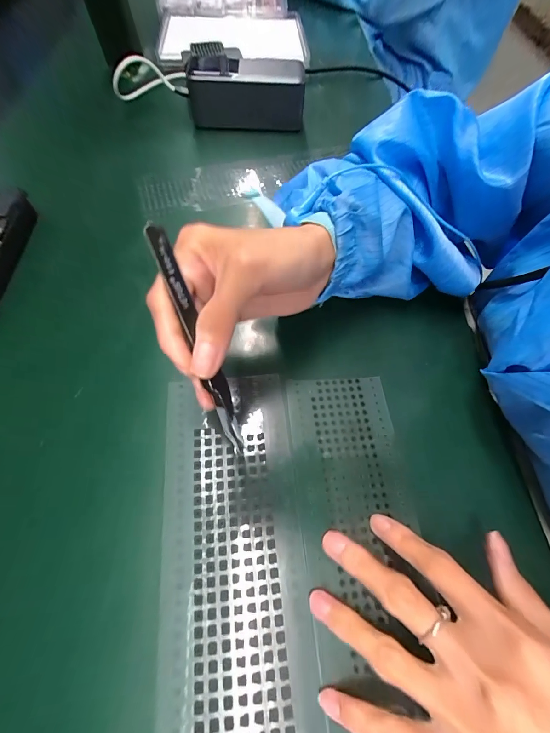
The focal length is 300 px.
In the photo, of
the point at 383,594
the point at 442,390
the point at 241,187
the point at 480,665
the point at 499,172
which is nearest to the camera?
the point at 480,665

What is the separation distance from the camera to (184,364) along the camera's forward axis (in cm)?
14.5

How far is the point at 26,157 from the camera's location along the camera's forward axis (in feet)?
1.59

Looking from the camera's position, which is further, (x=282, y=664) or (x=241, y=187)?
(x=241, y=187)

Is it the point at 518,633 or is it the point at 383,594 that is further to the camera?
the point at 383,594

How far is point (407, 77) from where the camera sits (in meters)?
0.68

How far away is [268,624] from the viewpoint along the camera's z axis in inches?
6.27

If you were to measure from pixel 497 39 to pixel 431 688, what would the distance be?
1.11m

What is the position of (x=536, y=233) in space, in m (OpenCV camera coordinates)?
(0.171, -0.087, 0.196)

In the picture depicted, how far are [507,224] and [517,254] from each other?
24mm

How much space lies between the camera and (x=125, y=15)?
14.86 inches

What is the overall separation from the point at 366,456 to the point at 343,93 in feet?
1.82

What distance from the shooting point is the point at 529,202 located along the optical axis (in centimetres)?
20.2

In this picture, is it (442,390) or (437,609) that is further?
(442,390)

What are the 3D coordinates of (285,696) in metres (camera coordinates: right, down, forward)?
(0.005, 0.162, 0.147)

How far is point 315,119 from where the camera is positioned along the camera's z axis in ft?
1.62

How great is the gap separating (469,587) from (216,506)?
0.438 ft

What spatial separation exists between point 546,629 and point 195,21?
0.77 metres

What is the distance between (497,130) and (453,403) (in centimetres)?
18.5

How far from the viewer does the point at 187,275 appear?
150 mm

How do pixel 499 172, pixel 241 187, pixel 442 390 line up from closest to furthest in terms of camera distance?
pixel 499 172 → pixel 442 390 → pixel 241 187

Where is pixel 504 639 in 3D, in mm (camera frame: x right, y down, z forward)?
(92, 109, 119)

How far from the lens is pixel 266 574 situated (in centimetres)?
16.9
